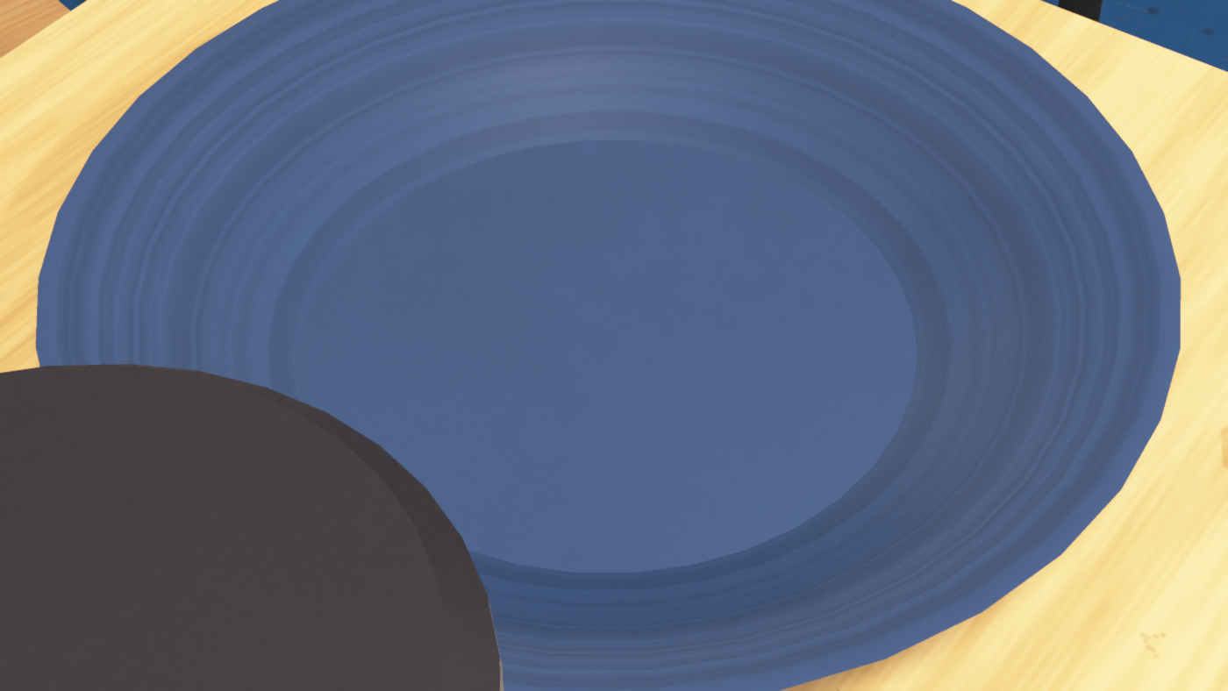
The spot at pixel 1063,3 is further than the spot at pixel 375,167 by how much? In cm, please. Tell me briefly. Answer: It's 105.5cm deeper.
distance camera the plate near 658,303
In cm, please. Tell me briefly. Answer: Roughly 34.6cm from the viewpoint.
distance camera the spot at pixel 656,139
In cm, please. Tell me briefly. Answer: About 37.5cm.
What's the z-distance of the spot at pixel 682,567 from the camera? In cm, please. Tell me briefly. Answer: 30.7cm, roughly.
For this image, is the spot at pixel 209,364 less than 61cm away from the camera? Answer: yep
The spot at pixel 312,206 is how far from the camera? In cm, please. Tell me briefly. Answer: About 35.8cm.
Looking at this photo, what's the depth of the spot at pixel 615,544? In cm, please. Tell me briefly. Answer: Close to 31.0cm.
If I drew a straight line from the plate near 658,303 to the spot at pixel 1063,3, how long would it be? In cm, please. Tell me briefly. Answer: Close to 113.4cm.
